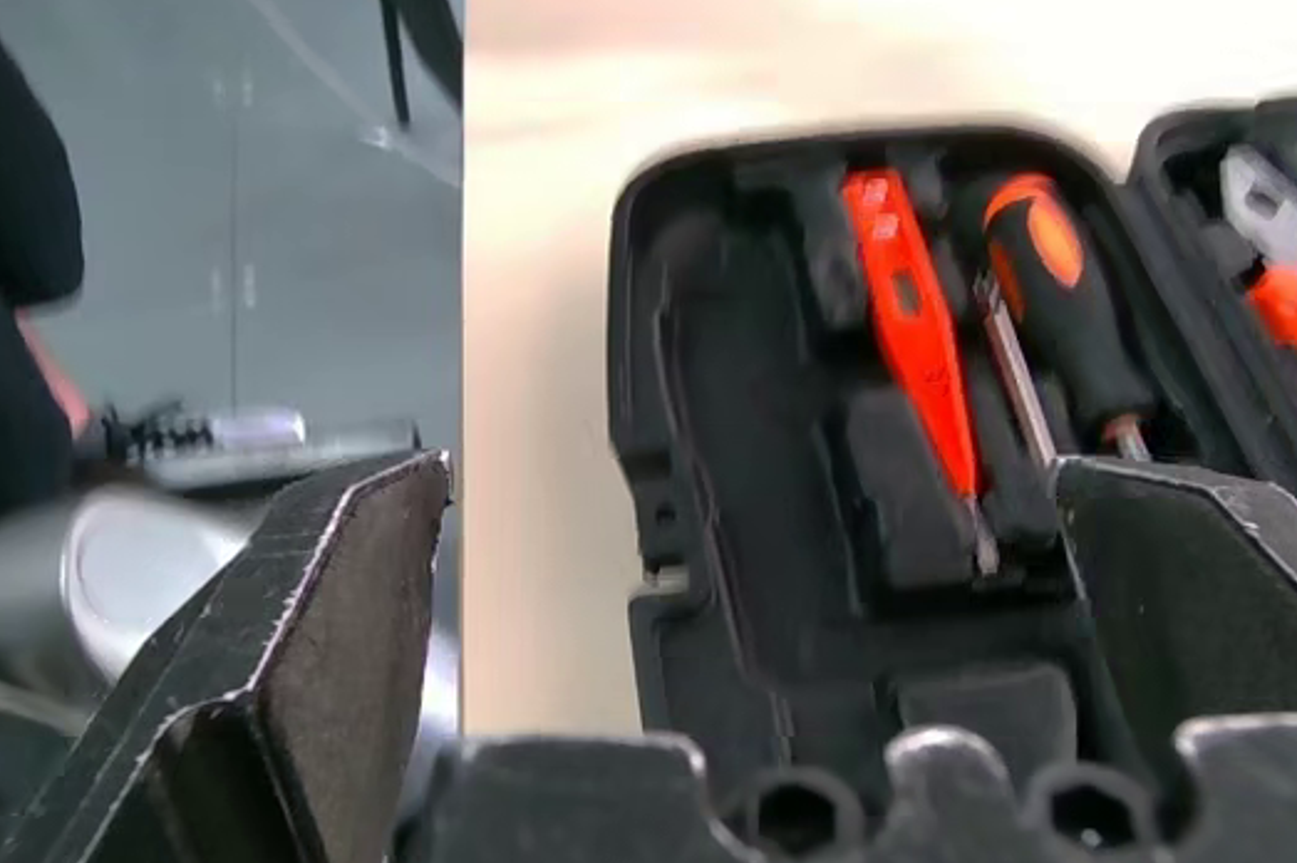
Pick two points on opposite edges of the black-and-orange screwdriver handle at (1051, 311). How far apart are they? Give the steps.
Actual span ≈ 2.5 cm
Opposite edges: (1019, 328), (1105, 285)
Apparent span = √((1105 − 1019)² + (328 − 285)²) = 96 px
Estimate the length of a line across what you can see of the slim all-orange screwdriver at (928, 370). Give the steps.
Actual span ≈ 1.6 cm
Opposite edges: (897, 379), (959, 363)
Apparent span = √((959 − 897)² + (379 − 363)²) = 64 px
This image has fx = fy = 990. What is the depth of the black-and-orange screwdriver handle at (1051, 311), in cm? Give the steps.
Depth = focal length × actual span ÷ apparent span = 990 × 2.5 ÷ 96 = 25.8 cm
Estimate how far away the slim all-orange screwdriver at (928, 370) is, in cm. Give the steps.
Depth = focal length × actual span ÷ apparent span = 990 × 1.6 ÷ 64 = 24.8 cm
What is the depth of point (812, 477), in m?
0.240
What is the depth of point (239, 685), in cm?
5.7
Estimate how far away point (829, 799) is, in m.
0.054
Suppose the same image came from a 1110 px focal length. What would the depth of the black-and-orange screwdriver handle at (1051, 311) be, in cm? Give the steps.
Depth = focal length × actual span ÷ apparent span = 1110 × 2.5 ÷ 96 = 28.9 cm
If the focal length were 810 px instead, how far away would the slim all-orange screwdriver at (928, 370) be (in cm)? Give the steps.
Depth = focal length × actual span ÷ apparent span = 810 × 1.6 ÷ 64 = 20.2 cm
